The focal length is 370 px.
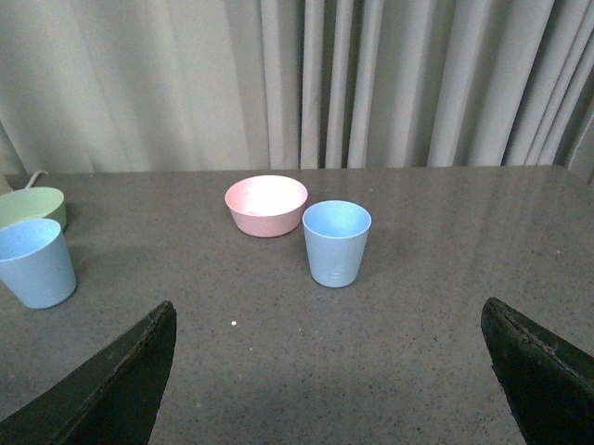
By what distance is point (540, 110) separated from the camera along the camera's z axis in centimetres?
64.5

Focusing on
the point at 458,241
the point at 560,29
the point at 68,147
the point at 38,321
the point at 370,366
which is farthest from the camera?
the point at 68,147

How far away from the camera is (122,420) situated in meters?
0.07

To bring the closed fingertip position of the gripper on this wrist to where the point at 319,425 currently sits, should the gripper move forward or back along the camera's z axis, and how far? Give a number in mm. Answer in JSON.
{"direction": "forward", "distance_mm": 202}

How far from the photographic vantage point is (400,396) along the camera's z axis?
32.3 cm

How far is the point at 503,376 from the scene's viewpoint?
0.297 ft

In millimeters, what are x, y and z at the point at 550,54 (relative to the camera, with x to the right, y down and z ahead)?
(410, -280, 592)

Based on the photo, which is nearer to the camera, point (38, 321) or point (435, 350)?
point (435, 350)

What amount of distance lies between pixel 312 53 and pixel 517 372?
0.59 meters

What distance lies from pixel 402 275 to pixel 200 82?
0.46 metres

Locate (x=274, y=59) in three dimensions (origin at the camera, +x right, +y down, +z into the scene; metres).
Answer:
(-0.037, -0.271, 0.596)

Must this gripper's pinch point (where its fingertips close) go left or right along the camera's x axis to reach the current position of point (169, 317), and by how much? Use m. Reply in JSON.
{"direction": "left", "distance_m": 0.040}

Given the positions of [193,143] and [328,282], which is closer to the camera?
[328,282]

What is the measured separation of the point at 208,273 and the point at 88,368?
40.1cm

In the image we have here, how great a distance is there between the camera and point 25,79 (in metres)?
0.64

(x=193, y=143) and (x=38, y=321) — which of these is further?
(x=193, y=143)

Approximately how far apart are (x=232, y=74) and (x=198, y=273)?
35.1cm

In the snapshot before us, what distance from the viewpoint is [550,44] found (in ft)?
1.93

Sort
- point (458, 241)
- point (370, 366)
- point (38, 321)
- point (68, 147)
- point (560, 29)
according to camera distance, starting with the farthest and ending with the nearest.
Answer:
point (68, 147) > point (560, 29) > point (458, 241) > point (38, 321) > point (370, 366)

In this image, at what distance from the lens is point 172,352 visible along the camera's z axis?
0.10 m

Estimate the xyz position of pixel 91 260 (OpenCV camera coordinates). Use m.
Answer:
(-0.276, 0.044, 0.491)

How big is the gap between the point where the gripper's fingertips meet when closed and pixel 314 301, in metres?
0.33

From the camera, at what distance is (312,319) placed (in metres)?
0.40

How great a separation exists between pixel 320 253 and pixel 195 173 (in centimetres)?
39.9

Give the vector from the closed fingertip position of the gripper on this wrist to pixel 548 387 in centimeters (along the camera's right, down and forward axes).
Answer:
(4.5, 1.1, -2.4)

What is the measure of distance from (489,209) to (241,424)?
0.49 m

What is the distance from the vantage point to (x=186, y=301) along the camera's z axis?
42.3 cm
